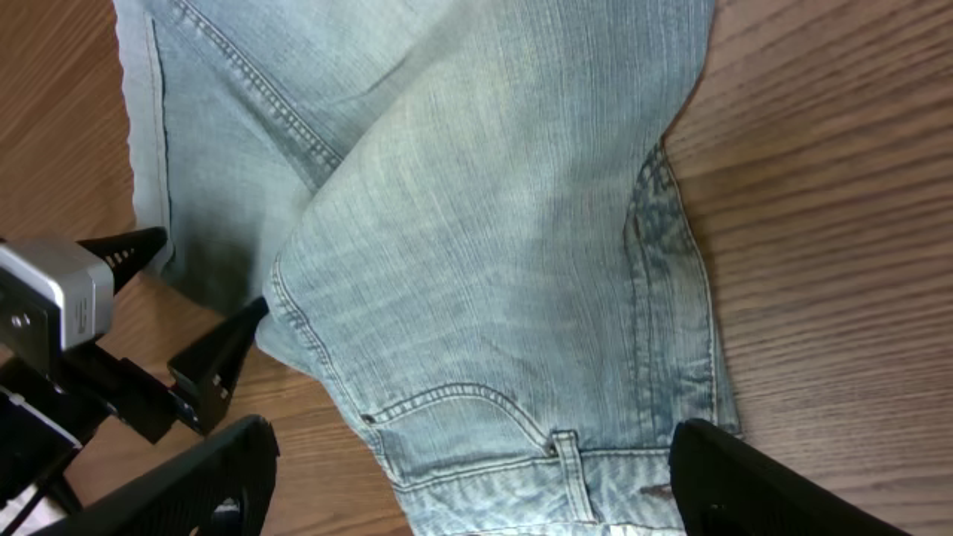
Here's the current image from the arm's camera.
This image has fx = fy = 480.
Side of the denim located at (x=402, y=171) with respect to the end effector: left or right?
left
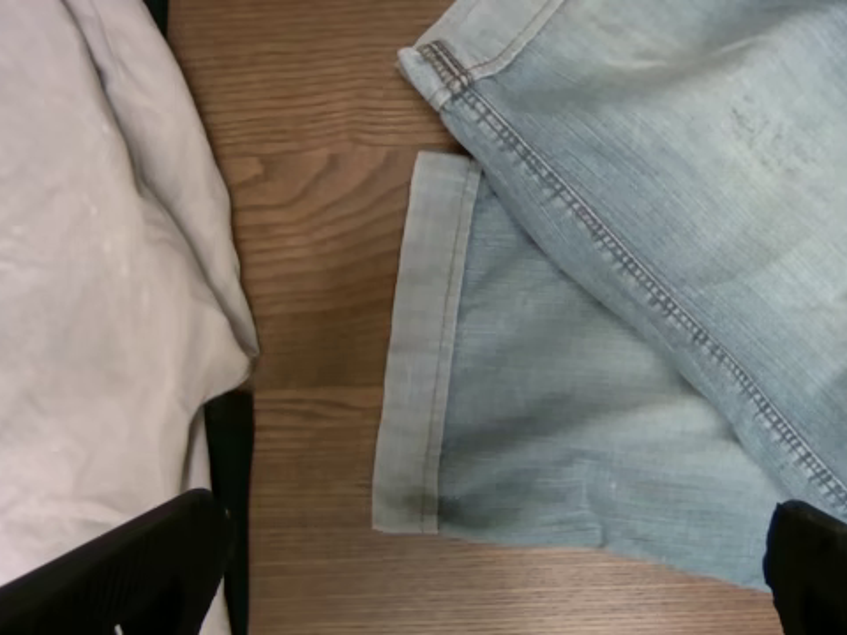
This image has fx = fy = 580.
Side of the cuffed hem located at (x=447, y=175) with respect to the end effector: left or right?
left
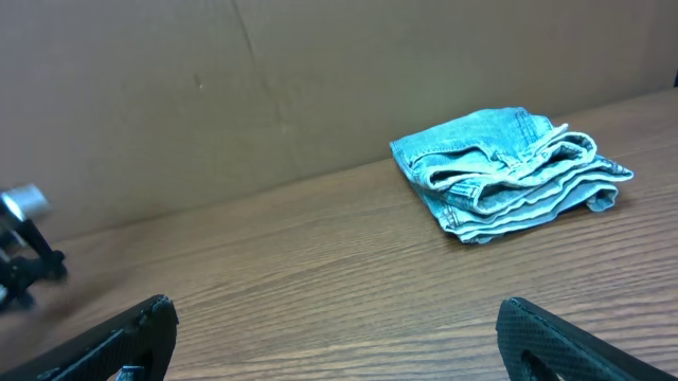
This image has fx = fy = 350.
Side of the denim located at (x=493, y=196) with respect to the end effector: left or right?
right
